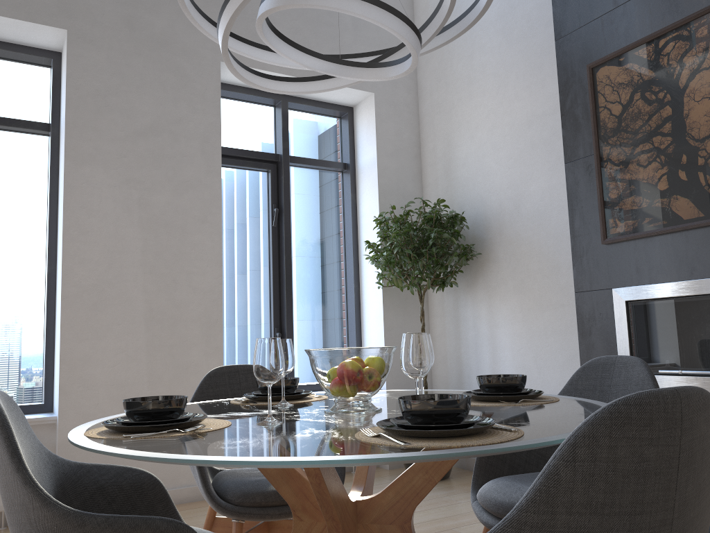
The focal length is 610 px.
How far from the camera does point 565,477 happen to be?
2.73 feet

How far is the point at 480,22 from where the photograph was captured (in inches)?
182

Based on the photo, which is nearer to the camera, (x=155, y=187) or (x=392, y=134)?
(x=155, y=187)

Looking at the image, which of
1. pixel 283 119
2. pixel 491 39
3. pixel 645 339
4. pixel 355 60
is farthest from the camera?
pixel 283 119

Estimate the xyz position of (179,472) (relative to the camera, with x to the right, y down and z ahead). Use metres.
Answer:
(-1.12, 1.31, 3.91)

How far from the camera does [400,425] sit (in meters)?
1.28

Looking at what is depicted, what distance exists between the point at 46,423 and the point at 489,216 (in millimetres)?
3219

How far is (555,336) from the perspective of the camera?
3921mm

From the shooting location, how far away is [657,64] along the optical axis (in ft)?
9.86

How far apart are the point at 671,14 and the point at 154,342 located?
11.2 ft

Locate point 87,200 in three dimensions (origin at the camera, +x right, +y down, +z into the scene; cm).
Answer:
(-167, -41, 383)

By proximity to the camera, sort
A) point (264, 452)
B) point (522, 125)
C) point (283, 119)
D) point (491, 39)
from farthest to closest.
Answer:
1. point (283, 119)
2. point (491, 39)
3. point (522, 125)
4. point (264, 452)

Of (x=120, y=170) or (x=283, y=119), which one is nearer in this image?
(x=120, y=170)

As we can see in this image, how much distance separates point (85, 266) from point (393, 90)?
2833 millimetres

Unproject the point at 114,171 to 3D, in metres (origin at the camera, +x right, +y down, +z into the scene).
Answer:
(-1.54, -0.61, 3.94)

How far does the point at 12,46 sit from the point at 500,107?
333 centimetres

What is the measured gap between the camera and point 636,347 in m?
3.09

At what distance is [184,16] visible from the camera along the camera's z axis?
4.30 m

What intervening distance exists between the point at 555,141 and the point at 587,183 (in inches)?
28.0

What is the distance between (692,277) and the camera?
2.84 metres

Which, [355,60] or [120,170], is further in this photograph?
[120,170]

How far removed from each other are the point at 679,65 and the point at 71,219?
3450 millimetres

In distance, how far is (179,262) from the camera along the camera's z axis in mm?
4076
